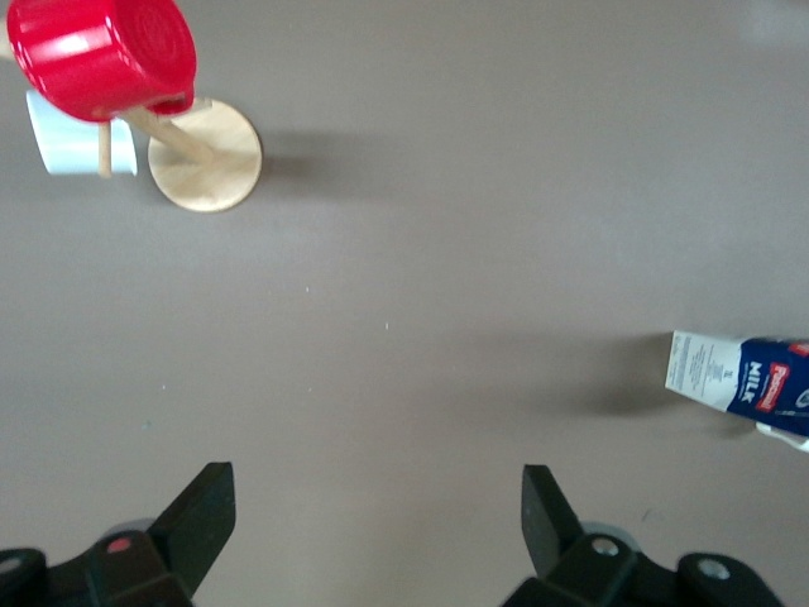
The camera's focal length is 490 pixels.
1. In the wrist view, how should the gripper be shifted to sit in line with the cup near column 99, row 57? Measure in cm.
Correction is 15.7cm left and 18.9cm up.
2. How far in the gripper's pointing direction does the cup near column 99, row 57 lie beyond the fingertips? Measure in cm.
Approx. 11.5cm.
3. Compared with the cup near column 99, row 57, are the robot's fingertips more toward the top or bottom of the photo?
The robot's fingertips are nearer the bottom of the photo than the cup near column 99, row 57.
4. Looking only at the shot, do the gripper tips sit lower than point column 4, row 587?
No.
